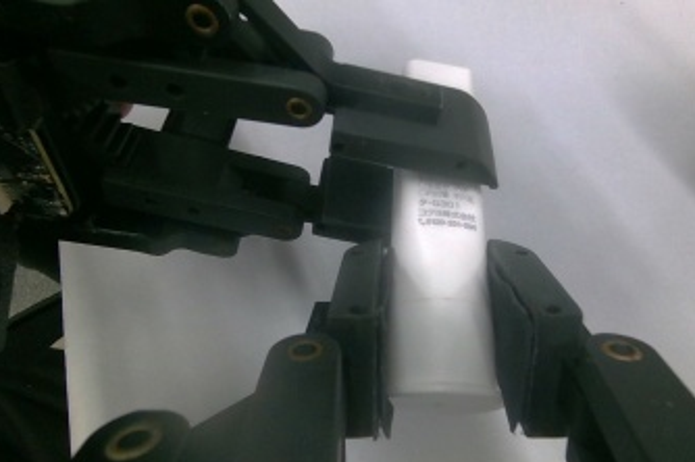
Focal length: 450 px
Prompt: To grasp the white stick-shaped tube near (x=440, y=344), what opening width is needed?
Response: Close to 0.6 in.

Prompt: Need the white stick-shaped tube near (x=440, y=344)'s length.
Response: 1.7 in end to end.

Prompt: For this image, determine the depth of the white stick-shaped tube near (x=440, y=344).
Response: It's about 3.0 in away.

